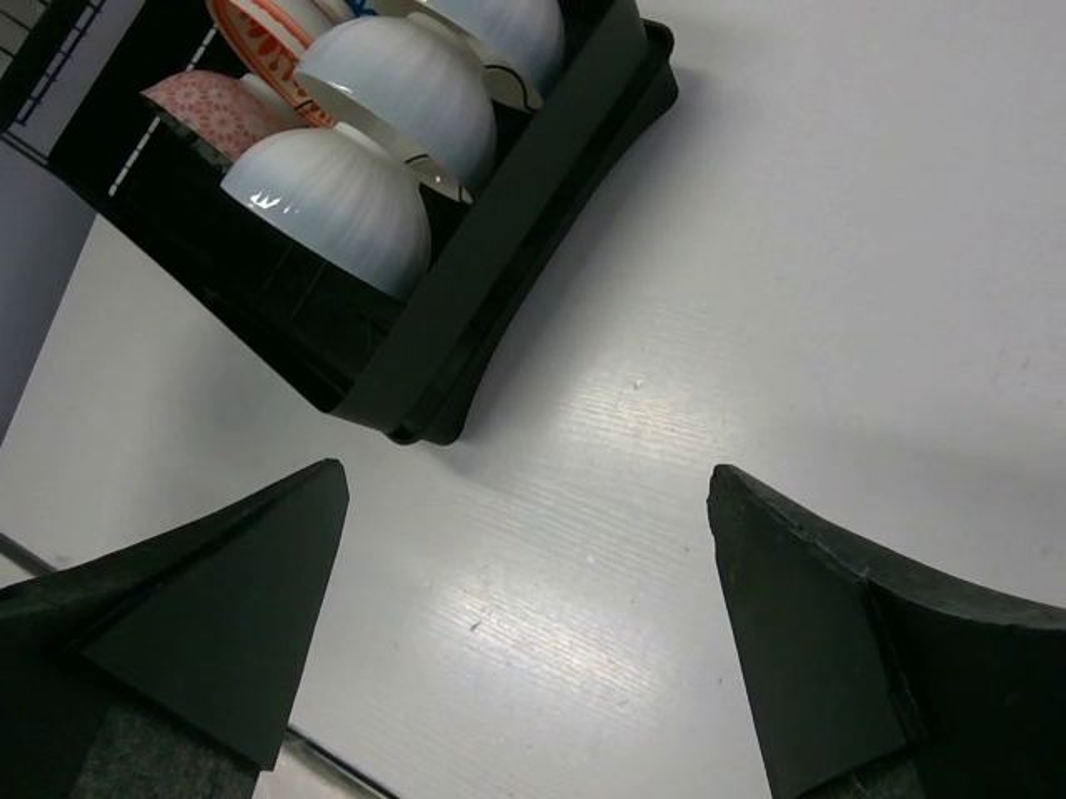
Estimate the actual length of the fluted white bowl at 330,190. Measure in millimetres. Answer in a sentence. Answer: A ruler laid along the fluted white bowl at 330,190 would read about 98 mm.
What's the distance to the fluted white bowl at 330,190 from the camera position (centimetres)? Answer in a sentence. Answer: The range from the camera to the fluted white bowl at 330,190 is 32.1 cm.
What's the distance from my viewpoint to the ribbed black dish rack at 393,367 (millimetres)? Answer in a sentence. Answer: Relative to the camera, the ribbed black dish rack at 393,367 sits at a depth of 347 mm.
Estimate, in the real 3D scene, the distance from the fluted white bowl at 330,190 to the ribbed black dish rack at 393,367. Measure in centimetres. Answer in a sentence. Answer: The direct distance between the fluted white bowl at 330,190 and the ribbed black dish rack at 393,367 works out to 9.3 cm.
